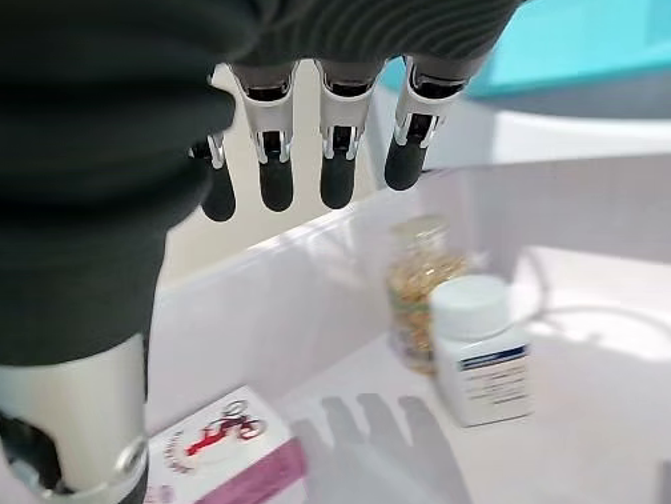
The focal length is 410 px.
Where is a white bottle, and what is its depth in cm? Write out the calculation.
Location: (479, 350)
Edges: (472, 275), (490, 422)
Span in pixels = sqrt((490 - 472)^2 + (422 - 275)^2) = 148 px
True span: about 7.8 cm
Distance = focal length * true span / span in pixels = 410 * 7.8 / 148 = 21.6 cm
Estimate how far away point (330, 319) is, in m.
0.293
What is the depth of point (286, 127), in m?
0.115
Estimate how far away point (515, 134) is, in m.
0.224
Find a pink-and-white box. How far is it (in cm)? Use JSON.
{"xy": [229, 456], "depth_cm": 21.5}
